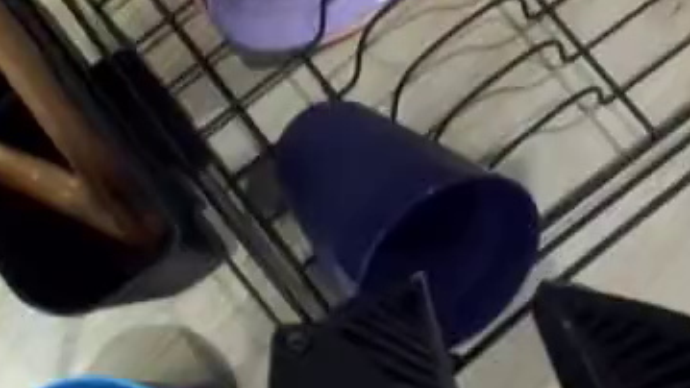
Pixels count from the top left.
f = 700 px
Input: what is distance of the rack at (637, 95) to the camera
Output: About 0.363 meters.
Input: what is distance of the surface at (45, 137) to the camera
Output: About 0.253 meters.
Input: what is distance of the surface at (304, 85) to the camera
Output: About 0.359 meters.
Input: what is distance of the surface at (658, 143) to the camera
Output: About 0.361 meters.
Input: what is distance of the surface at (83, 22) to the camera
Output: About 0.308 meters.
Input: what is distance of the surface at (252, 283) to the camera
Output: About 0.340 meters.
